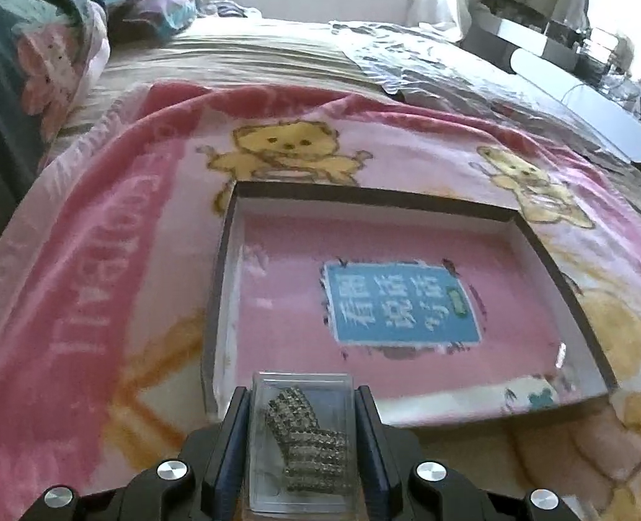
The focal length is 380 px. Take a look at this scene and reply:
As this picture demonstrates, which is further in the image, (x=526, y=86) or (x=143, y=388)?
(x=526, y=86)

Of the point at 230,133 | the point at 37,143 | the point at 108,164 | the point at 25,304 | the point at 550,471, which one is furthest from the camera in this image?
the point at 230,133

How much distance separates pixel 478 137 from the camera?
59.8 centimetres

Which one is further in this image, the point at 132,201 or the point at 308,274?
the point at 132,201

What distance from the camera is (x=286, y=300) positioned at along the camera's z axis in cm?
28.5

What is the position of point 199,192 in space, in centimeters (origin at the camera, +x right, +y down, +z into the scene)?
(-12.2, -7.2, 37.4)

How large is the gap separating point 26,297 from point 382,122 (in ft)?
1.718

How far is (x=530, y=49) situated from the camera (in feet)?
5.850

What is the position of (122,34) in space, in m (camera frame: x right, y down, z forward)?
(-0.535, -0.659, 0.833)

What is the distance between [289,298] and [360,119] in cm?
38.1

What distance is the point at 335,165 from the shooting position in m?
0.449

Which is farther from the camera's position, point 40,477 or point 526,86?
point 526,86

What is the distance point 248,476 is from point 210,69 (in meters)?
0.823

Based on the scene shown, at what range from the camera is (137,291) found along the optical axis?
273 millimetres

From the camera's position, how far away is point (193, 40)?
937 millimetres

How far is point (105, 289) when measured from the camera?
0.270 meters

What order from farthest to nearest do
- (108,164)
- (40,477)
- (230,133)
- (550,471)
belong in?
(230,133)
(108,164)
(550,471)
(40,477)

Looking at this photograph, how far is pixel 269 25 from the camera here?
3.961ft

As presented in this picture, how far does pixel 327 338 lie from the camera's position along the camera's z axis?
263 millimetres

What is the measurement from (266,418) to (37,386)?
0.683ft

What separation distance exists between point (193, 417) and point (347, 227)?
0.221 m

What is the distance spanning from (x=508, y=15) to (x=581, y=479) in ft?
9.793

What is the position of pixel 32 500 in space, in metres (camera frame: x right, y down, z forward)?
(-0.172, 0.137, 0.144)
